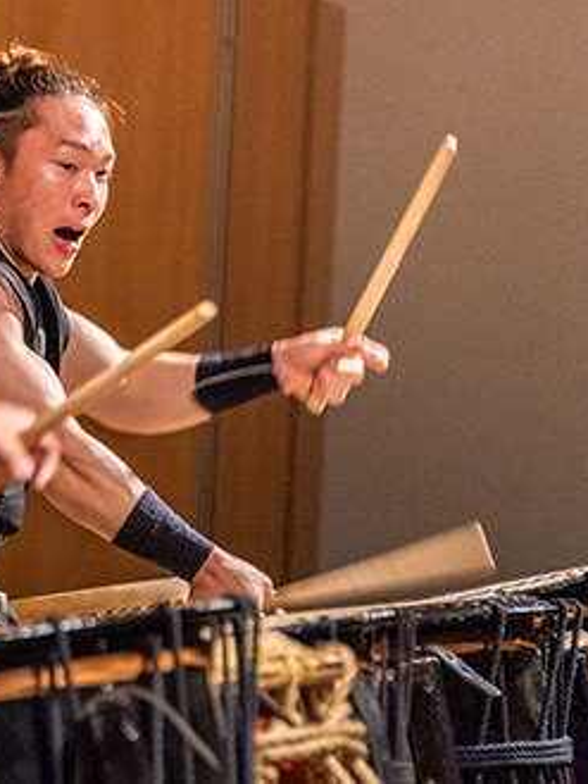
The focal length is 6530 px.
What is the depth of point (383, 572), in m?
7.05
